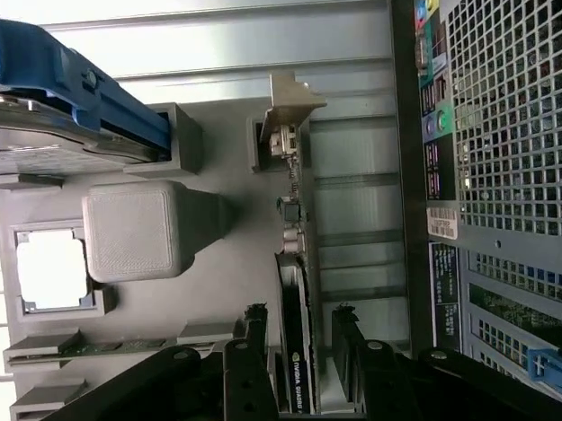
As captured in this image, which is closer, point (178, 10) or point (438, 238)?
point (438, 238)

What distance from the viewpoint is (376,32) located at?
23.9cm

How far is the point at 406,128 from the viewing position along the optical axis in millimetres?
226

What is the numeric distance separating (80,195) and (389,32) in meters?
0.236

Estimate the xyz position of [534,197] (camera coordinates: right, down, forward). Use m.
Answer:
(0.096, -0.005, 0.132)

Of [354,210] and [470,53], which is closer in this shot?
[470,53]

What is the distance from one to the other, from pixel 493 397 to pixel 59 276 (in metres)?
0.239

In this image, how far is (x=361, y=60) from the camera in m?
0.241

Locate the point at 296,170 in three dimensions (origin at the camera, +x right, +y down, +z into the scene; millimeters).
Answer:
(7, -19, 169)

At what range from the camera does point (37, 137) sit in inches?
4.81

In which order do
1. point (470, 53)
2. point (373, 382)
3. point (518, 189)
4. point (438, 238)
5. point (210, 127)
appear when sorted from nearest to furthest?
point (373, 382) < point (518, 189) < point (470, 53) < point (438, 238) < point (210, 127)

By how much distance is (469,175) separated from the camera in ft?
0.574

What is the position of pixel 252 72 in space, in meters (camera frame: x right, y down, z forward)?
(-0.020, -0.095, 0.243)

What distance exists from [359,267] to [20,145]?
0.201m

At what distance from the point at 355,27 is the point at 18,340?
31.5cm

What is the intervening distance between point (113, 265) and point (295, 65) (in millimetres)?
191

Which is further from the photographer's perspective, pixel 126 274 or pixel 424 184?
pixel 424 184

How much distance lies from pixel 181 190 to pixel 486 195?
0.138 meters

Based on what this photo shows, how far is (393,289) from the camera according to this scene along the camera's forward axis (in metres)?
0.245

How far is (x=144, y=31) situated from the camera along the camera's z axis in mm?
243

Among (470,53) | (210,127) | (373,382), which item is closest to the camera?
(373,382)

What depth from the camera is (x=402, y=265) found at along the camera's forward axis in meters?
0.244

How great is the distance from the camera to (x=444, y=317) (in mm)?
230
